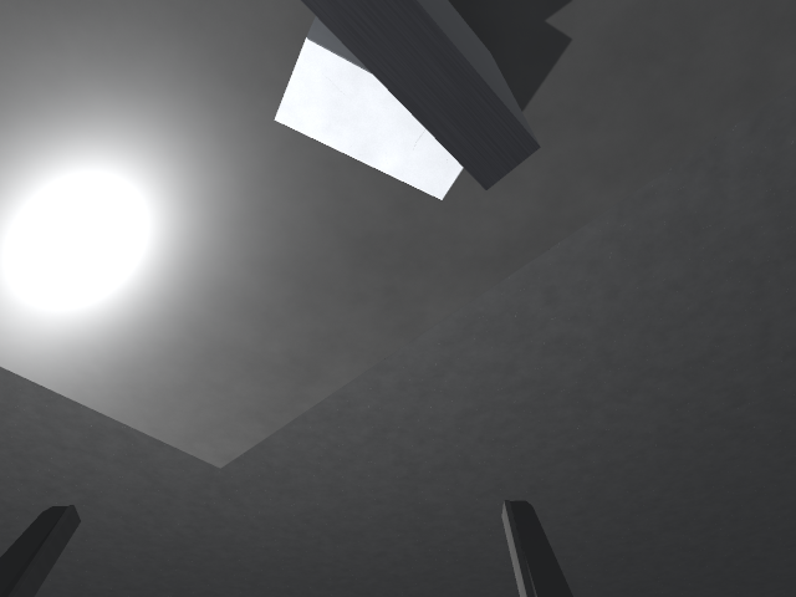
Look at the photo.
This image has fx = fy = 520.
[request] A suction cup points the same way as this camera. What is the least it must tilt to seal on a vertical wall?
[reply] 50 degrees
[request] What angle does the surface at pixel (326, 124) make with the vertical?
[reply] 90 degrees
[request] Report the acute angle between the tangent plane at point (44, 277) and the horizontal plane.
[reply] 0 degrees
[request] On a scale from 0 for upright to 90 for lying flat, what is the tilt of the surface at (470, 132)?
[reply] 90 degrees
